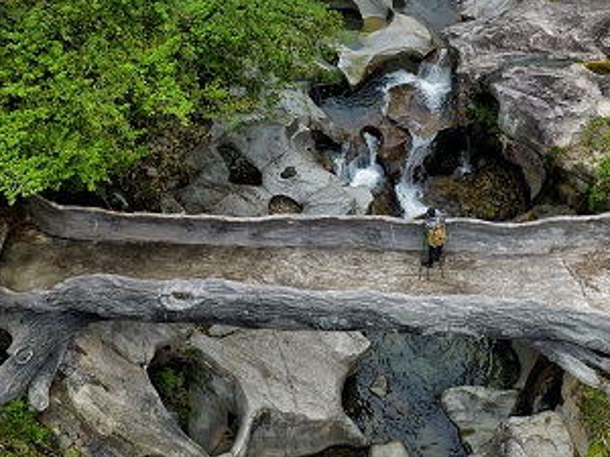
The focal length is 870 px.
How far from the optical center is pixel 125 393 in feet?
59.3

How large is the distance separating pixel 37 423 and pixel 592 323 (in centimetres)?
1072

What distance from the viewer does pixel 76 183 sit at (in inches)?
728

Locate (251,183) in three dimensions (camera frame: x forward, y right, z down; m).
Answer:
(22.53, -1.38, -1.18)

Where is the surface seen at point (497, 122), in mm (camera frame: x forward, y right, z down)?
(23053, 5189, -2857)

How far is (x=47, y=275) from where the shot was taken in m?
17.9

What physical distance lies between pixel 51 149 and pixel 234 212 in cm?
622

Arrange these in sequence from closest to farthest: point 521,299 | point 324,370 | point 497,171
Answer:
1. point 521,299
2. point 324,370
3. point 497,171

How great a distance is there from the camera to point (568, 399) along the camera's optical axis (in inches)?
696

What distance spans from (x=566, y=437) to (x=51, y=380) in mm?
10203

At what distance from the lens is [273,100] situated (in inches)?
773

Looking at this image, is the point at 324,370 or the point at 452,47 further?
the point at 452,47

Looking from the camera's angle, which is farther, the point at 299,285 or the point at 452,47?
the point at 452,47

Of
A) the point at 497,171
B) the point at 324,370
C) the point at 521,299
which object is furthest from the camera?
the point at 497,171

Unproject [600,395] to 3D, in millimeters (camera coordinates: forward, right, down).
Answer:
(16695, 5670, 3168)

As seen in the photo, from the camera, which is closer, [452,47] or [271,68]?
[271,68]

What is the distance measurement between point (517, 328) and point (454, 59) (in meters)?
11.0

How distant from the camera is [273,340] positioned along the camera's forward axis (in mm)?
19717

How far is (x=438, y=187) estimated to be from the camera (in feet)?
79.9

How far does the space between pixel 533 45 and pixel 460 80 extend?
222 centimetres

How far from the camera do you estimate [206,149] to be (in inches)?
862

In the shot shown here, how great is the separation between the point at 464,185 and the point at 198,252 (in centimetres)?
913

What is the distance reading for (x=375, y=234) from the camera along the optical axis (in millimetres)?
18369
